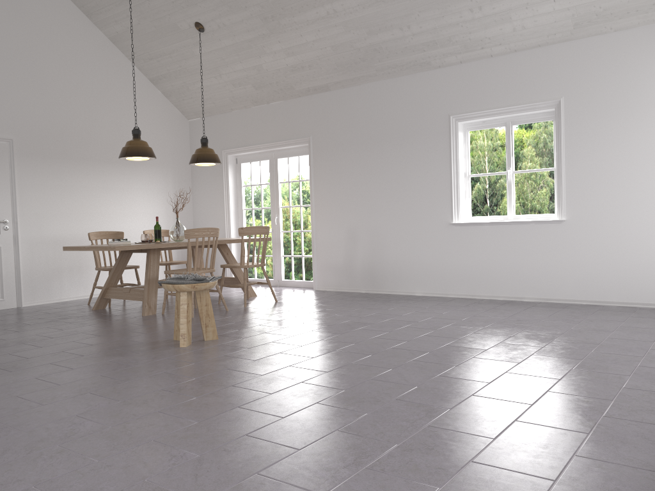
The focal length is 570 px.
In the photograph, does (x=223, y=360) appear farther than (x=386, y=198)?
No

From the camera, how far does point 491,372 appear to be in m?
3.30

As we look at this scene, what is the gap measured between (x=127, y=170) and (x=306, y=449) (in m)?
6.85

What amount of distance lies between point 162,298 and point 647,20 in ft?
20.3

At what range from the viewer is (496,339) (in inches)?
166

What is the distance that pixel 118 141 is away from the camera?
8107 mm

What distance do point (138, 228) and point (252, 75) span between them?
2.80m

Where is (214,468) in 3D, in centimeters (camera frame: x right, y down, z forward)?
(-42, 83, 211)

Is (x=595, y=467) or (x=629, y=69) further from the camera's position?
(x=629, y=69)

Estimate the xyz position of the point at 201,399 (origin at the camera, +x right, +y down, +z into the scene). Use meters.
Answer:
(-0.66, 0.81, 2.97)

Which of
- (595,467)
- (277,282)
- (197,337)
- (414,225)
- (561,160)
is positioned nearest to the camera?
(595,467)

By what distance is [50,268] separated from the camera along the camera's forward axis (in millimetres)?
7302

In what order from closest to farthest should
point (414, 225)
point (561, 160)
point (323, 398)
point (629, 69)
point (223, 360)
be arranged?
point (323, 398) → point (223, 360) → point (629, 69) → point (561, 160) → point (414, 225)

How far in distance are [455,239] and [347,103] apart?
2.27m

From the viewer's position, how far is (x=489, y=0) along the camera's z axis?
556 centimetres

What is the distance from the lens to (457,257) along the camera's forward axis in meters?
6.51

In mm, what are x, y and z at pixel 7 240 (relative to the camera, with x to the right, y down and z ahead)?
(-3886, -58, 6885)

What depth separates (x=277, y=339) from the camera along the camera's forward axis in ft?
14.7

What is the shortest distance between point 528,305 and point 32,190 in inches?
238

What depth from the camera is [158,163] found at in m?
8.65

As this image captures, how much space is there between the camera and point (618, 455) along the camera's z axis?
210 cm

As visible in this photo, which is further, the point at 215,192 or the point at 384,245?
the point at 215,192

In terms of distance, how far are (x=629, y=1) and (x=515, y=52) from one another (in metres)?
1.14
